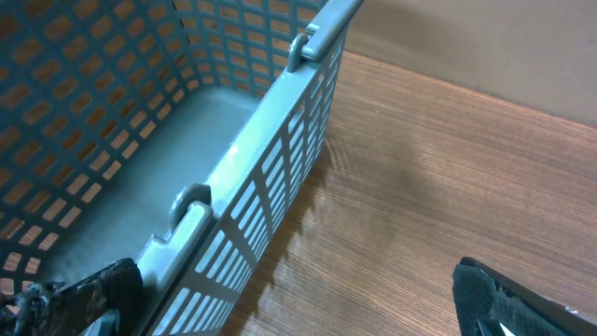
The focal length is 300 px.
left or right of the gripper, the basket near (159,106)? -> left
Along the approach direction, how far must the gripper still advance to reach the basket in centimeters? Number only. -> 36.0
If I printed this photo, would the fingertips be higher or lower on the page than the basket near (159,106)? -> lower
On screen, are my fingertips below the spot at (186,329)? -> no
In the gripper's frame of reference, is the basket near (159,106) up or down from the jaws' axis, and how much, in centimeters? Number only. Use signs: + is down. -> 4.0
